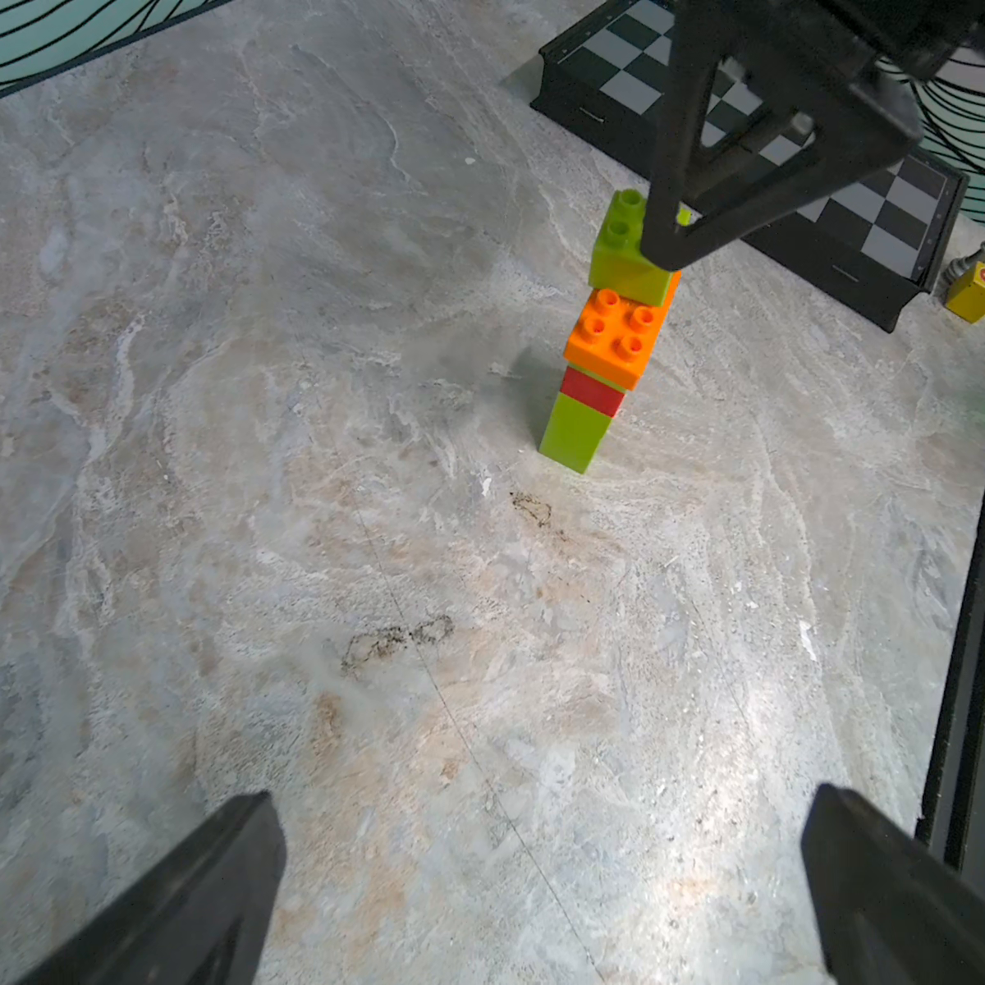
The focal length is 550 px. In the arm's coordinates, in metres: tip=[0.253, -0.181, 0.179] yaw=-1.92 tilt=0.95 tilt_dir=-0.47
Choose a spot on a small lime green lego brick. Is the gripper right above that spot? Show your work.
Small lime green lego brick: pixel (574, 432)
Spot straight below the gripper: (476, 807)
Error right in the picture ≈ 0.044 m
Error up in the picture ≈ 0.171 m
Picture right, in the arm's axes = (cos(yaw), sin(yaw)) = (cos(-1.92), sin(-1.92)) = (-0.342, -0.940)
Picture up, in the arm's axes = (-sin(yaw), cos(yaw)) = (0.940, -0.342)
Move = error right · picture right + error up · picture up = 0.044 · (-0.342, -0.940) + 0.171 · (0.940, -0.342) = (0.146, -0.100) m
New position = tip + move = (0.253, -0.181) + (0.146, -0.100) = (0.399, -0.281) m
Distance to move = √(0.146² + (-0.100)²) = 0.177 m
Lined up (within 0.02 m)? 0.177 ≥ 0.02, so no
